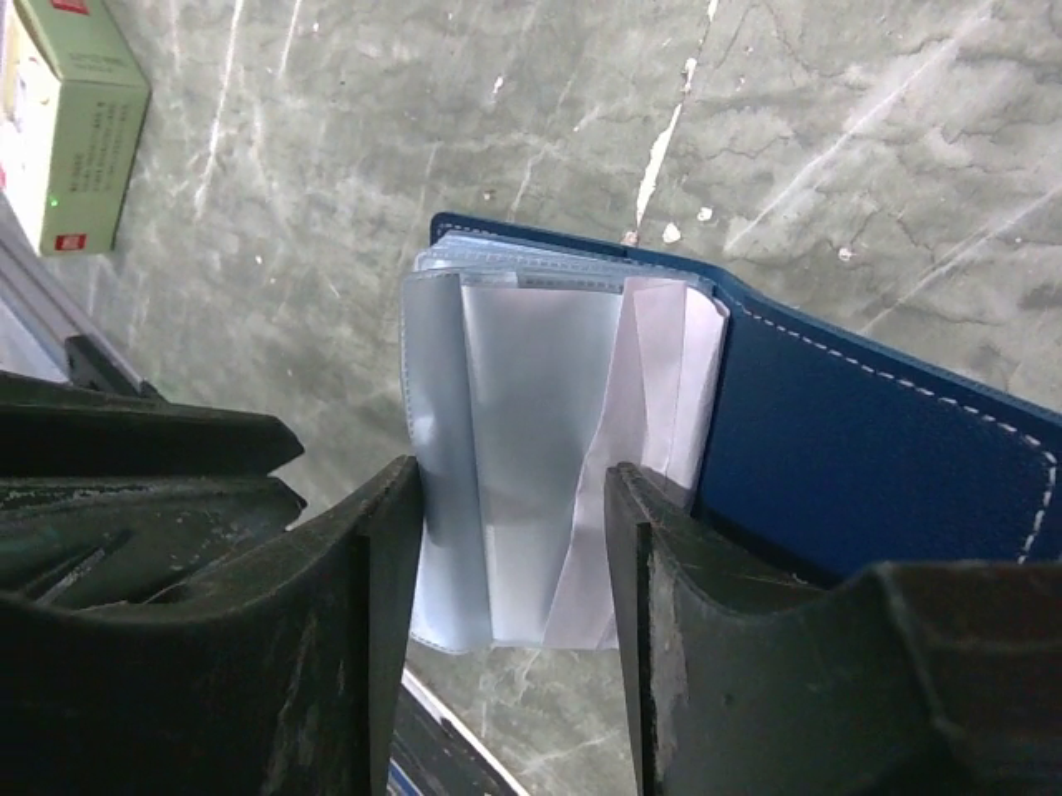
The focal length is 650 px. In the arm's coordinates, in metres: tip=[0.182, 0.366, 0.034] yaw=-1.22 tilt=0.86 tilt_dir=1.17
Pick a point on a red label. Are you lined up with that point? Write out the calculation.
Red label: pixel (68, 241)
Where the gripper would land if lowered straight down: (529, 466)
Offset right in the image: about -0.297 m
Offset up in the image: about 0.030 m
Image right, in the arm's axes = (cos(yaw), sin(yaw)) = (cos(-1.22), sin(-1.22)) = (0.344, -0.939)
Image up, in the arm's axes = (-sin(yaw), cos(yaw)) = (0.939, 0.344)
Move = offset right * image right + offset up * image up = -0.297 * (0.344, -0.939) + 0.030 * (0.939, 0.344) = (-0.074, 0.289) m
New position = tip + move = (0.182, 0.366) + (-0.074, 0.289) = (0.108, 0.655) m
Length of the move = sqrt((-0.074)^2 + 0.289^2) = 0.298 m
Lined up (within 0.02 m)? 0.298 >= 0.02, so no
